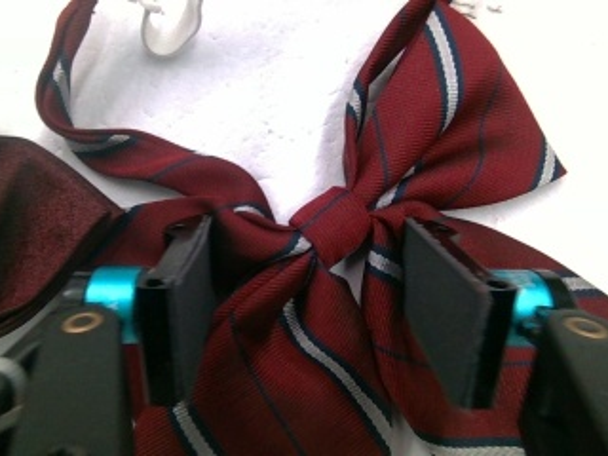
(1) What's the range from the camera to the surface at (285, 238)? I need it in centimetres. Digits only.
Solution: 9.7
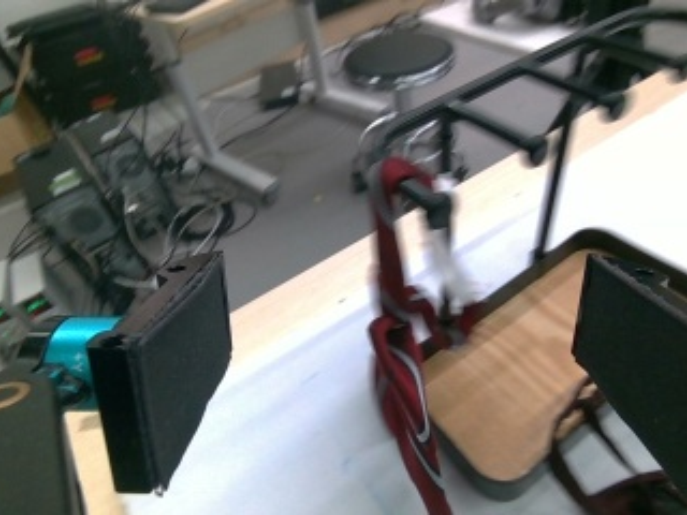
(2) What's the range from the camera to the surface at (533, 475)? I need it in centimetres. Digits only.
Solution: 24.3
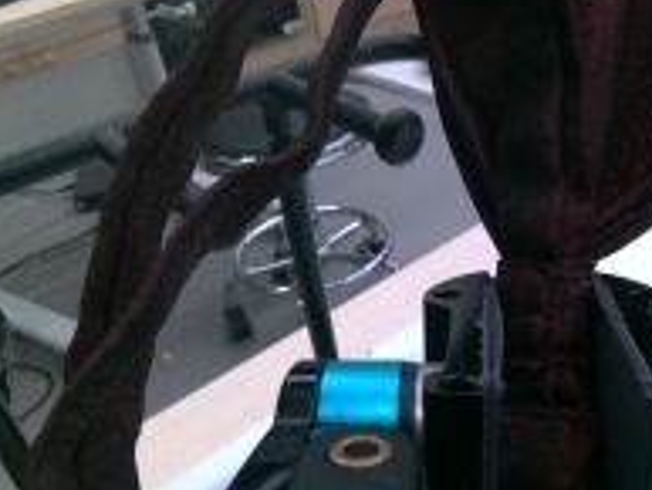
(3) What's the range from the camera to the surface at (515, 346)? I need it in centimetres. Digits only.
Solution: 8.8
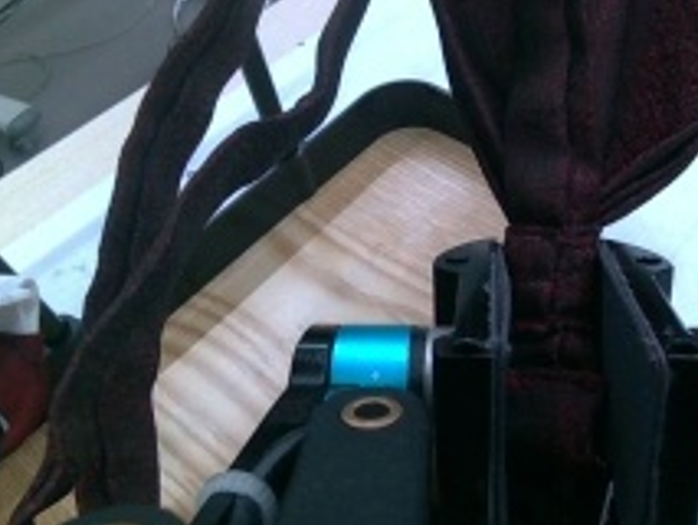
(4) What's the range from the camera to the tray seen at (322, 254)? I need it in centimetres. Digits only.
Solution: 24.5
